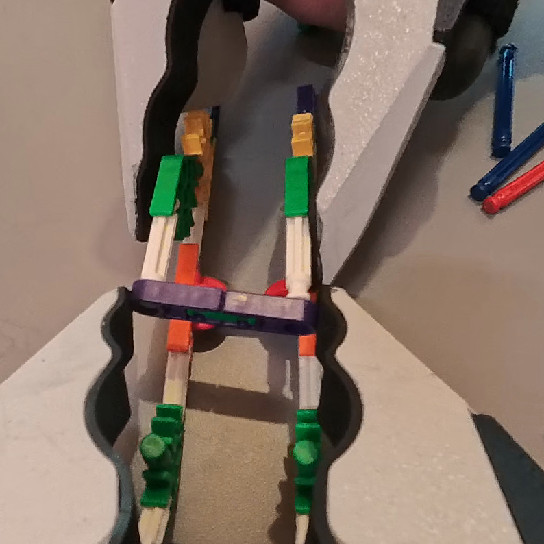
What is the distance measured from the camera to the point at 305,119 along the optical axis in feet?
0.59

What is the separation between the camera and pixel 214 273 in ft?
0.61

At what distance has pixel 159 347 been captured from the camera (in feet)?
0.55

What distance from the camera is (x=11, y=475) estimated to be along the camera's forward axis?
0.242ft

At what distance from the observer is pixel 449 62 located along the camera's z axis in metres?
0.15

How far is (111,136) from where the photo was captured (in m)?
0.21

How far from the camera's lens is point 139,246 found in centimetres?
18.7
